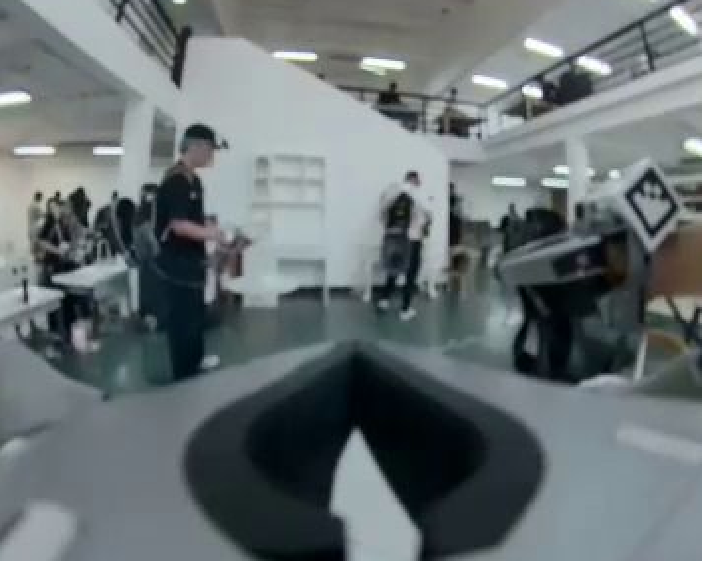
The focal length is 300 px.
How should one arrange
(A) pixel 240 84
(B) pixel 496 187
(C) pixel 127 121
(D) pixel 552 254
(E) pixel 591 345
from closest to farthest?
1. (D) pixel 552 254
2. (E) pixel 591 345
3. (C) pixel 127 121
4. (A) pixel 240 84
5. (B) pixel 496 187

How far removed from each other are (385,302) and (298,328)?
1.158 meters

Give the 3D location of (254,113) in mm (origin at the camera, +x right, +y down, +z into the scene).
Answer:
(-1306, -2153, 3417)

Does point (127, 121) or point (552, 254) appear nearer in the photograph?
point (552, 254)

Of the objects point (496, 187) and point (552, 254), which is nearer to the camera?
point (552, 254)

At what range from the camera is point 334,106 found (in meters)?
3.602

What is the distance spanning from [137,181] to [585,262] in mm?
3568

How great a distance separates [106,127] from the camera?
13.059 ft

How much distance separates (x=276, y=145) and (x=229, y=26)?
152.43 inches

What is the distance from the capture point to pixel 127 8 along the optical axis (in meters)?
1.787

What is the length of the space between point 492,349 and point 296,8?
758.5 cm

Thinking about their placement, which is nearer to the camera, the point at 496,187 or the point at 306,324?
the point at 306,324

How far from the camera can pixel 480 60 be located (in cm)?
524.5

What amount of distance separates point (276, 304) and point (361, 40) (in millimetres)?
7104

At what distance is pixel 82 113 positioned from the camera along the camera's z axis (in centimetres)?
289.2

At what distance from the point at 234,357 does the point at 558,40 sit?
8716 mm

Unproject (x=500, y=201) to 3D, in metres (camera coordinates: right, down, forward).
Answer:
(4.060, -1.981, 7.350)

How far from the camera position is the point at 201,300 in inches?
69.16

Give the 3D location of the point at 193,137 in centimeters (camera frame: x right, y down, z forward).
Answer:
(-97.1, -81.9, 153.4)

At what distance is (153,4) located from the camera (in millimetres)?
2127

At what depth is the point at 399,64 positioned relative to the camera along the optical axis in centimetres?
699.5

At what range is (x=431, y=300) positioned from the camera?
4078 mm

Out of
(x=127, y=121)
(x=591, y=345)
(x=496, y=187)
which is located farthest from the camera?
(x=496, y=187)
